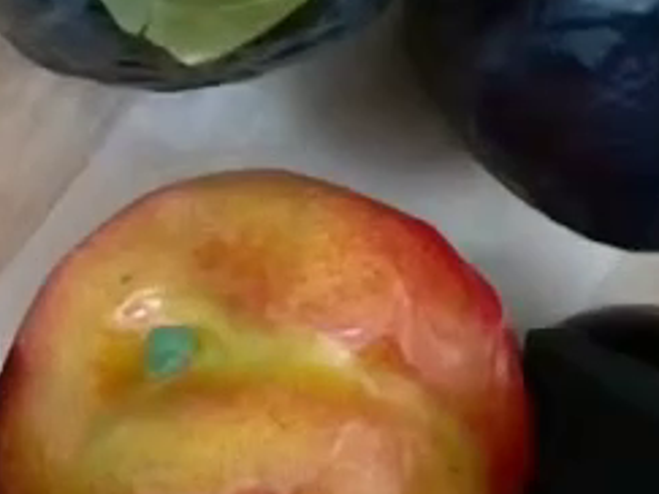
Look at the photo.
Q1. As seen in the photo, which lies farther from the camera: the red-and-yellow fruit at x=245, y=427 or point x=573, y=183? Reply in plain English.
A1. Farther: point x=573, y=183

Q2. Along the viewing direction, how far away is point x=402, y=142? Reply in plain English.
A2. Maybe 14.2 centimetres.

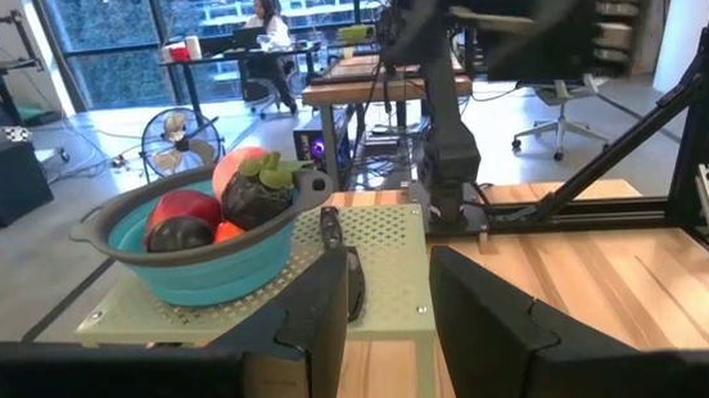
Q3. As seen in the photo, which lies farther from the camera: point x=36, y=268 or the bowl at x=201, y=265? Reply in plain English.
A3. Farther: point x=36, y=268

Q4. Along the viewing direction, how far away is point x=238, y=131? Reply in plain English.
A4. Maybe 406.7 centimetres.

